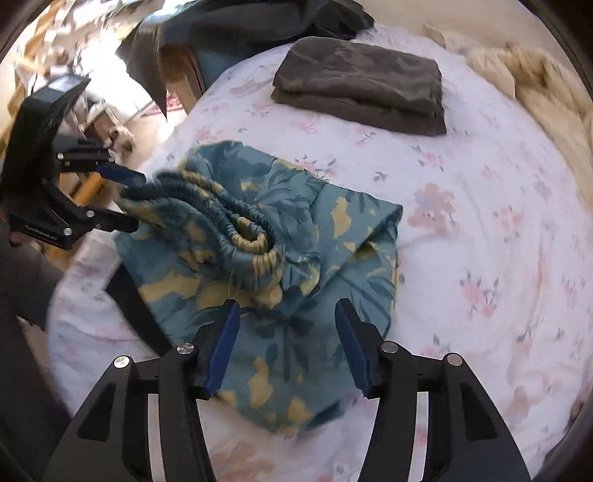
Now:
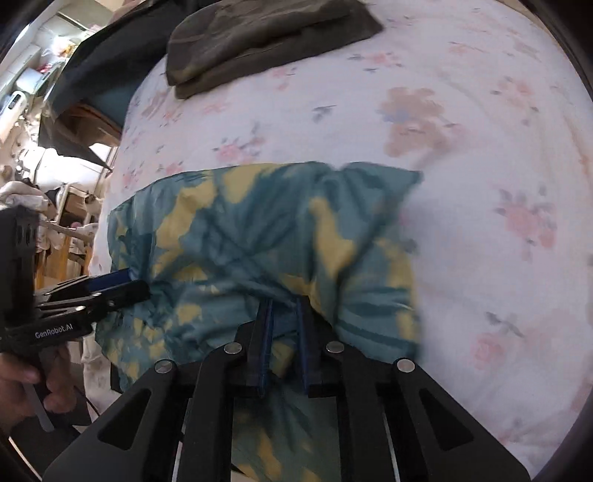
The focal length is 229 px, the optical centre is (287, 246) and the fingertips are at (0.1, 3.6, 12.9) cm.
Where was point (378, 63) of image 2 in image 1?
[429, 160]
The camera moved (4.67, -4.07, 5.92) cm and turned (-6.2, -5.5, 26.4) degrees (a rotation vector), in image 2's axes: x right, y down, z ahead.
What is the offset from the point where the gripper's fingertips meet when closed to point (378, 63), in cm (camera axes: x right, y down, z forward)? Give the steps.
Same point in image 1: (429, 160)
Lens distortion: significant, but it mostly cancels in the depth
Corrected for the turn = (429, 160) rotated by (6.2, 5.5, -26.4) degrees = (404, 57)
Parallax in x = 404 − 378 = 26 px
Pixels from centre = 404 − 287 = 117 px
Depth = (focal length × move right − pixels from centre × move ahead) / parallax = (229 × 4.67 − 117 × 5.92) / 26 = (1069.43 − 692.64) / 26 = 376.79 / 26 = 14.5 cm
Right of the camera ≈ 8.3 cm
Down from the camera ≈ -16.7 cm
Offset = (right, down, depth) − fingertips = (8.3, -16.7, 14.5) − (0.1, 3.6, 12.9) = (8.2, -20.3, 1.6) cm
Is that point where the fingertips would close? no
